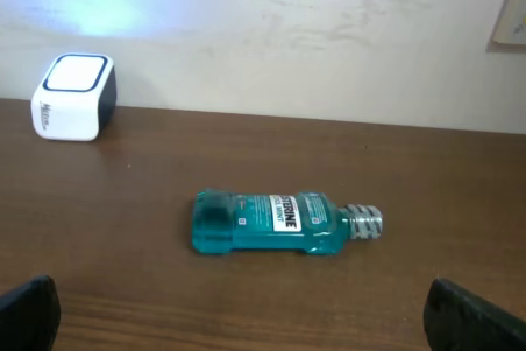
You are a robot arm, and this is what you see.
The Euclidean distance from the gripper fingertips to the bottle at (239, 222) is 24 centimetres.
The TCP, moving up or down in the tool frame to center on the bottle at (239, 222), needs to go 12 centimetres down.
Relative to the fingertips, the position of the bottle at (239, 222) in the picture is higher.
